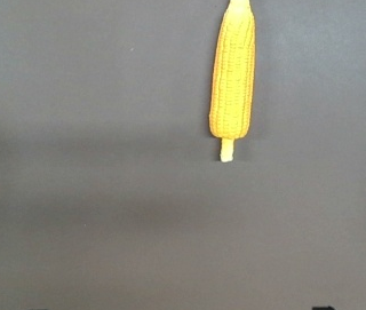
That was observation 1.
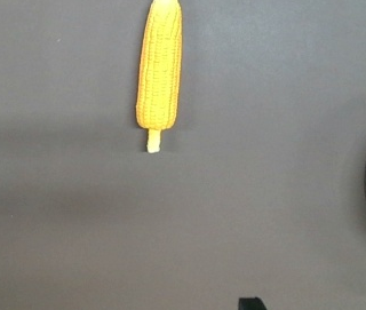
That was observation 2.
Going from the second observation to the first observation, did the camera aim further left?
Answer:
yes
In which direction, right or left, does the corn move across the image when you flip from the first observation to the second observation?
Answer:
left
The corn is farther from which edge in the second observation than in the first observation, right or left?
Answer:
right
